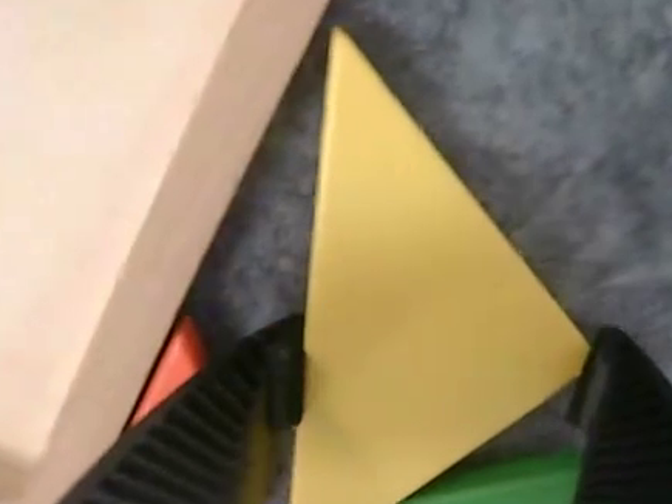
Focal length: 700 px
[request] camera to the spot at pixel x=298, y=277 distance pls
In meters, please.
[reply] 0.118 meters from the camera.
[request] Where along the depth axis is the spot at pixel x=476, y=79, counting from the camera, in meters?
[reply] Roughly 0.105 meters from the viewpoint.
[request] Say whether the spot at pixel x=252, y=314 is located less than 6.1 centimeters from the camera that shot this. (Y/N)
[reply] N.
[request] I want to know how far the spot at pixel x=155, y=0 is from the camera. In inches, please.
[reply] I'd estimate 4.0 inches.
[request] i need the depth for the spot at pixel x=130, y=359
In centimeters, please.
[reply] The depth is 11.9 centimeters.
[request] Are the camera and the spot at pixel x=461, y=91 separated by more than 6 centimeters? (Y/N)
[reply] Y.
